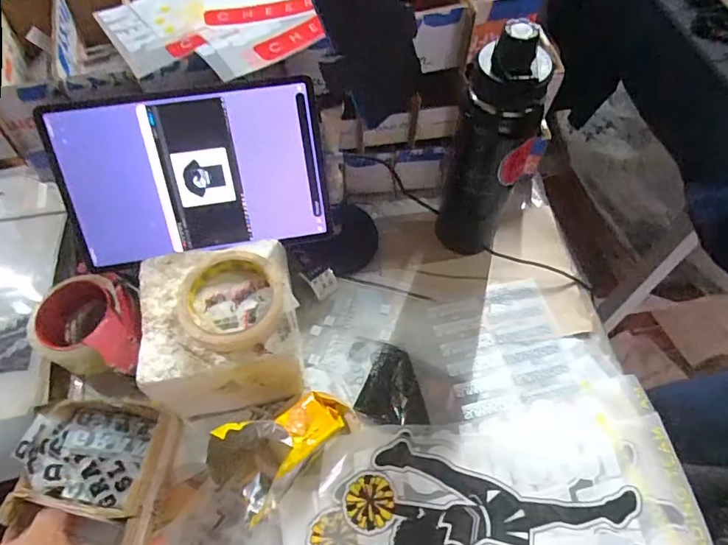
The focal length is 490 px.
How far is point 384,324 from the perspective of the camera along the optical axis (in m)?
0.57

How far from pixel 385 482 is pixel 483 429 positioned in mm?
116

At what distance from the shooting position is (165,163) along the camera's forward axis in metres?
0.47

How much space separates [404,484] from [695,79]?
23.87 inches

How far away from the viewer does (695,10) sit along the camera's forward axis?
671mm

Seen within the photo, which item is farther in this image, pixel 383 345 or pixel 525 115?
pixel 383 345

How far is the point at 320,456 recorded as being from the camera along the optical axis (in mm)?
478

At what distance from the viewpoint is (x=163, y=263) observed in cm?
48.0

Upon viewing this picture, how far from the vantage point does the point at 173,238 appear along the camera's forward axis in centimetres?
49.4

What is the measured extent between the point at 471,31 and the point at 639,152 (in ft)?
2.98

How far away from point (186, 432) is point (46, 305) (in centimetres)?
20.4

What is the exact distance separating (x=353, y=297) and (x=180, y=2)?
359mm

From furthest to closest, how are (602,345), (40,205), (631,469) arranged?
(40,205) > (602,345) > (631,469)

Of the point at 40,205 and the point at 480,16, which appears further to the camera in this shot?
the point at 40,205

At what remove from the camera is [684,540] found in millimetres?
432

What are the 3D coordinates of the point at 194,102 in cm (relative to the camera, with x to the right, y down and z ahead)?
(-15.7, -15.8, 45.2)

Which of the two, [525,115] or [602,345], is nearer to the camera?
[525,115]

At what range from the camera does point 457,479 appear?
1.570ft

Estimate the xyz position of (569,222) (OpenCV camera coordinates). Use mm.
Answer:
(527, -128, 1249)

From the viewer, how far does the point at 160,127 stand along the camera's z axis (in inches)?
17.82

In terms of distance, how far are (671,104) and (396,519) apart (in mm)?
595

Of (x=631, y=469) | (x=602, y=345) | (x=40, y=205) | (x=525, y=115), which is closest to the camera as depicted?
(x=525, y=115)

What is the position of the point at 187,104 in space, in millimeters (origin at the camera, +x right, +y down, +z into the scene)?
(-164, -156, 451)
